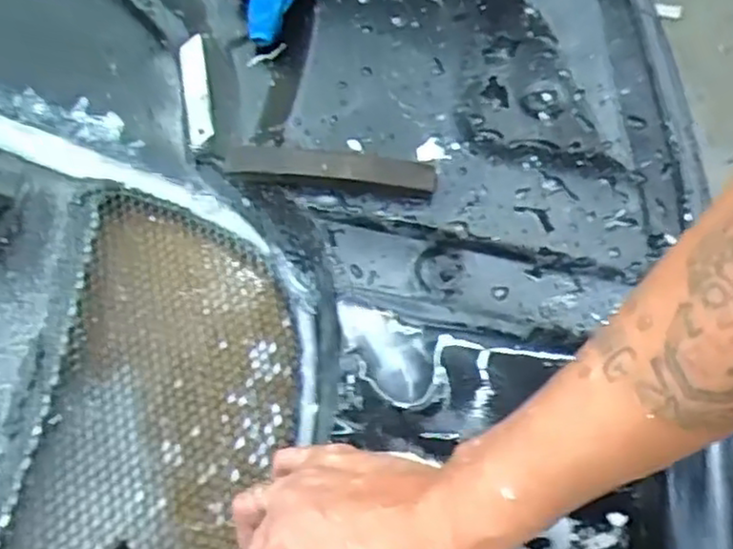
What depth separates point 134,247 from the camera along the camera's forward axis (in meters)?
0.488

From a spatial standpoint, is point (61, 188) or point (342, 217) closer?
point (342, 217)

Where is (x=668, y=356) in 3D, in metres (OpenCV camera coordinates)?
(0.104, 0.028, 0.245)

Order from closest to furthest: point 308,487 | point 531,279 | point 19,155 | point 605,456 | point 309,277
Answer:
point 605,456, point 308,487, point 531,279, point 309,277, point 19,155

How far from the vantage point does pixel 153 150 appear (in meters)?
0.540

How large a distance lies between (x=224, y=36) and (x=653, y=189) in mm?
338

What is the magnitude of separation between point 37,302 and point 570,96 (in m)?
0.390

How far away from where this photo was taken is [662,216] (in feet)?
1.482

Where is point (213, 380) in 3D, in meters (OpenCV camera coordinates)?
(-0.097, 0.068, 0.451)

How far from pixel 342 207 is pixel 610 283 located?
17.5cm

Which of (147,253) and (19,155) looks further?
(19,155)

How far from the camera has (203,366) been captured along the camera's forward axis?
1.491 ft

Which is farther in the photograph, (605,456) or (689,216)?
(689,216)

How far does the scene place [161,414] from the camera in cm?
43.7

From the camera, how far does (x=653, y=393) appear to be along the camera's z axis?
0.249 m

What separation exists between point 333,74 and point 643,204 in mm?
230

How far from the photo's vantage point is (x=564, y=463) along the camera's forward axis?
0.273 m

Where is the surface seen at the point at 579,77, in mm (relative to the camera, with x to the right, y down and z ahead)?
(151, -139, 502)

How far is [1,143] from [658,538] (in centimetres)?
51.9

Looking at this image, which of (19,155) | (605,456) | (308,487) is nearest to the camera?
(605,456)

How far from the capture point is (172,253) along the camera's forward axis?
493 millimetres

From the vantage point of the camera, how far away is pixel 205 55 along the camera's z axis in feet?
1.833

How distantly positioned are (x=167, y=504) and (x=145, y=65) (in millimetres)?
351
